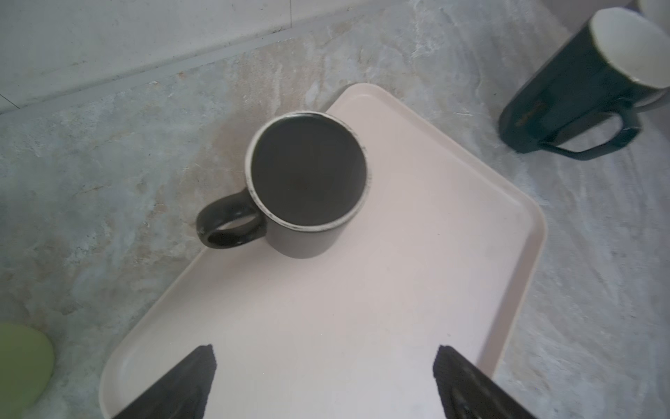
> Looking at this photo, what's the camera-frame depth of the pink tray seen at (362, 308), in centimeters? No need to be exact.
roughly 22 centimeters
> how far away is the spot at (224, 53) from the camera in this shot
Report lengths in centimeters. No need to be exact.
roughly 29 centimeters
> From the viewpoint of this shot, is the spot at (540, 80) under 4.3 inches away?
nope
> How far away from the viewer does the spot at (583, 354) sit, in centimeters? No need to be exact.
roughly 24 centimeters
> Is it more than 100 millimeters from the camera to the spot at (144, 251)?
yep
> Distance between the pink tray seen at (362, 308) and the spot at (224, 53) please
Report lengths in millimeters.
roughly 325 millimeters
